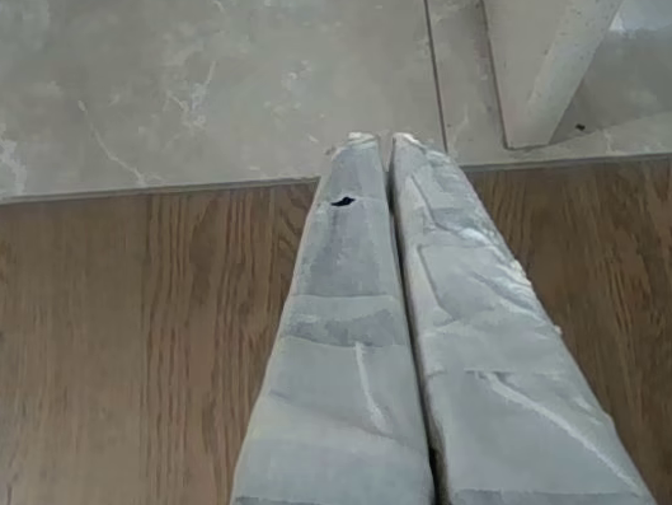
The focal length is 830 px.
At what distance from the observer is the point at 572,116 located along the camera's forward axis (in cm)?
82.2

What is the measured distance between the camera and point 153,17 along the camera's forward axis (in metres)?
0.86

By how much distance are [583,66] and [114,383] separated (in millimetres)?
481

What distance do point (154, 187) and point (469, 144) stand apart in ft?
1.02

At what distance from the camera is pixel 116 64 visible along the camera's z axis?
0.84 m

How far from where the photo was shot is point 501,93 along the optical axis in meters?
0.81

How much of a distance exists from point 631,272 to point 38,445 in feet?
1.81

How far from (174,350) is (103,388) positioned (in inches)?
2.73

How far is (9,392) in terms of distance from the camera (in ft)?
2.38

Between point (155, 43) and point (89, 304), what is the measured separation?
284 millimetres

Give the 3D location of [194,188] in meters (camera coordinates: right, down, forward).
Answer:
(-0.137, -0.061, 0.794)

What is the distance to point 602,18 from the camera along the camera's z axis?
60.2 cm

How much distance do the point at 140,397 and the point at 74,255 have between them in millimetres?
151

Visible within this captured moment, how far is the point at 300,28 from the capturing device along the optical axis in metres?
0.86

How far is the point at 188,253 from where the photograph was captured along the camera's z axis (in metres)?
0.77

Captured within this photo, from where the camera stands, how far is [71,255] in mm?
770

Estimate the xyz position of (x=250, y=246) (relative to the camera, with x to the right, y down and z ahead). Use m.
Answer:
(-0.081, -0.006, 0.776)

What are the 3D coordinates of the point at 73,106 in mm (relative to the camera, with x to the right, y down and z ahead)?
(-268, -148, 823)
